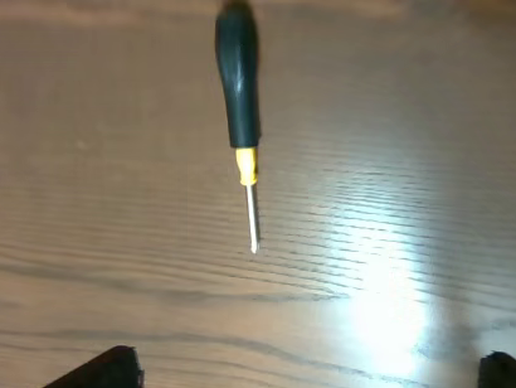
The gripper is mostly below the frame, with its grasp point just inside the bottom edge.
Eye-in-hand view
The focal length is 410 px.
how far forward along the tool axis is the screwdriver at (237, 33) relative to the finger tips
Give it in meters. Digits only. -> 0.176
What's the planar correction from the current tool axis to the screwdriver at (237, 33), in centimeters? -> 4.0 left / 6.9 up
